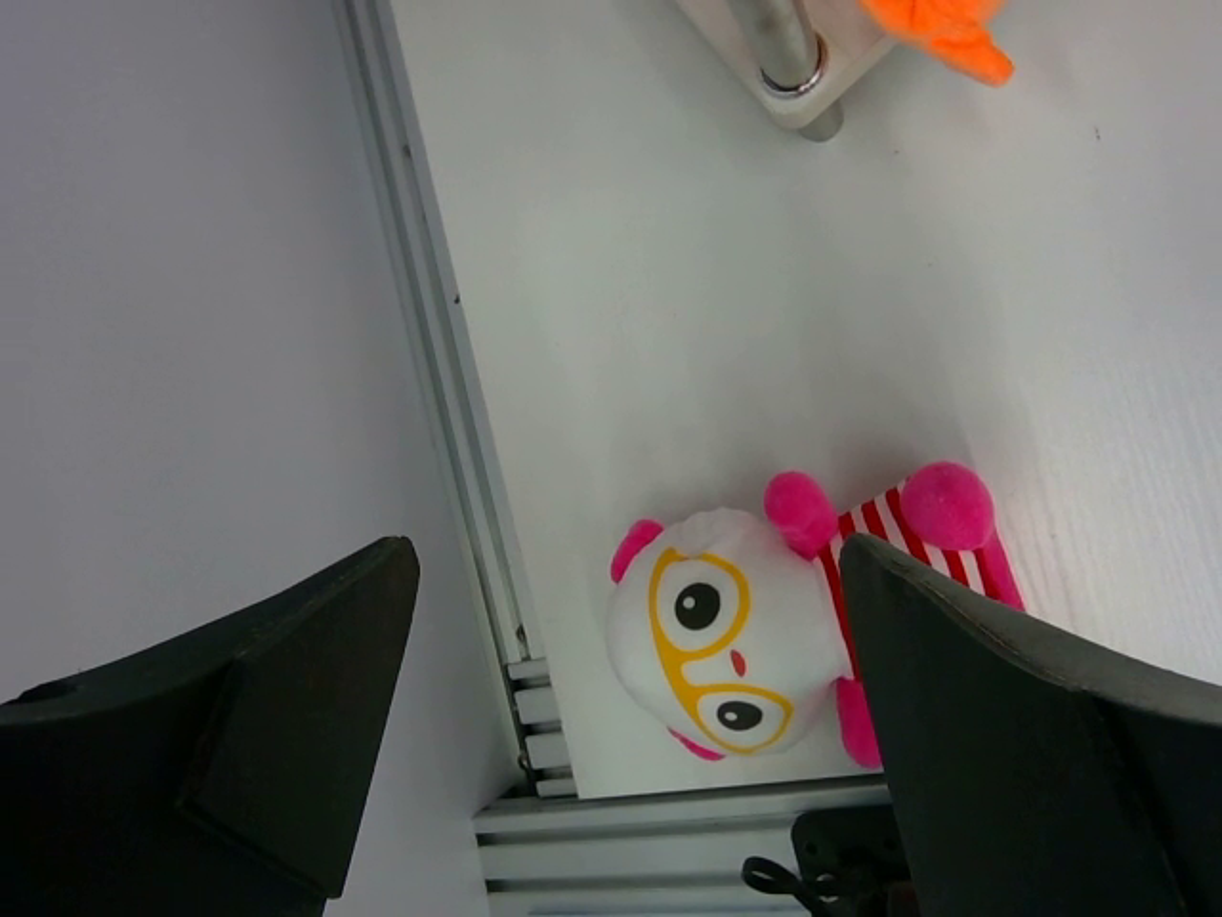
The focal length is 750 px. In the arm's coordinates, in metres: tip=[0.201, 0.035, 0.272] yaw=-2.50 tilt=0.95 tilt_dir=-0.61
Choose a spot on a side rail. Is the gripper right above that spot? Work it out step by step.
Side rail: pixel (449, 383)
Going straight down, the gripper lands at: (814, 508)
Offset right in the image ~ -0.256 m
Offset up in the image ~ 0.077 m
Image right, in the arm's axes = (cos(yaw), sin(yaw)) = (cos(-2.50), sin(-2.50)) = (-0.801, -0.598)
Image up, in the arm's axes = (-sin(yaw), cos(yaw)) = (0.598, -0.801)
Move = offset right * image right + offset up * image up = -0.256 * (-0.801, -0.598) + 0.077 * (0.598, -0.801) = (0.251, 0.091) m
New position = tip + move = (0.201, 0.035) + (0.251, 0.091) = (0.452, 0.126) m
Distance to move = sqrt(0.251**2 + 0.091**2) = 0.267 m
Lined up (within 0.02 m)? 0.267 >= 0.02, so no
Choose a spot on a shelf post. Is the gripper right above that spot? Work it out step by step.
Shelf post: pixel (783, 48)
Going straight down, the gripper lands at: (814, 508)
Offset right in the image ~ -0.002 m
Offset up in the image ~ 0.185 m
Image right, in the arm's axes = (cos(yaw), sin(yaw)) = (cos(-2.50), sin(-2.50)) = (-0.801, -0.598)
Image up, in the arm's axes = (-sin(yaw), cos(yaw)) = (0.598, -0.801)
Move = offset right * image right + offset up * image up = -0.002 * (-0.801, -0.598) + 0.185 * (0.598, -0.801) = (0.112, -0.147) m
New position = tip + move = (0.201, 0.035) + (0.112, -0.147) = (0.313, -0.112) m
Distance to move = sqrt(0.112**2 + (-0.147)**2) = 0.185 m
Lined up (within 0.02 m)? 0.185 >= 0.02, so no
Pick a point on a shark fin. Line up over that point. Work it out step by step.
Shark fin: pixel (936, 29)
Going straight down, the gripper lands at: (814, 508)
Offset right in the image ~ 0.054 m
Offset up in the image ~ 0.179 m
Image right, in the arm's axes = (cos(yaw), sin(yaw)) = (cos(-2.50), sin(-2.50)) = (-0.801, -0.598)
Image up, in the arm's axes = (-sin(yaw), cos(yaw)) = (0.598, -0.801)
Move = offset right * image right + offset up * image up = 0.054 * (-0.801, -0.598) + 0.179 * (0.598, -0.801) = (0.064, -0.176) m
New position = tip + move = (0.201, 0.035) + (0.064, -0.176) = (0.265, -0.141) m
Distance to move = sqrt(0.064**2 + (-0.176)**2) = 0.187 m
Already lined up (within 0.02 m)? 0.187 >= 0.02, so no
